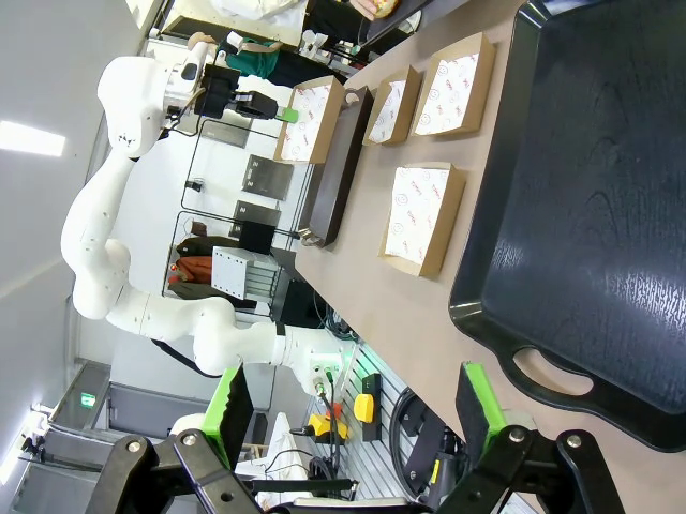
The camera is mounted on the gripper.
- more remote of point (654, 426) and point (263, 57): point (263, 57)
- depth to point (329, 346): 1.013 meters
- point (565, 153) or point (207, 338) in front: point (565, 153)
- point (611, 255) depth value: 0.249 meters
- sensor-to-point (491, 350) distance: 0.326 meters
